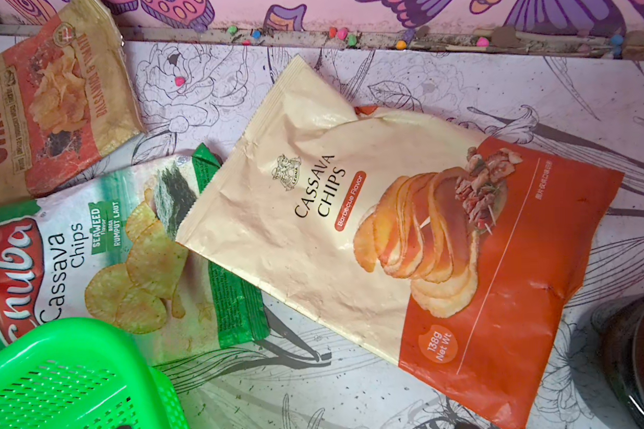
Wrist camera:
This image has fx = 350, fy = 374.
Left/right direction to push the cream-and-orange bag at [410, 228] to the tan bag at [24, 121]: left.
In image terms, the vertical direction the cream-and-orange bag at [410, 228] must move to reach the tan bag at [24, 121] is up.
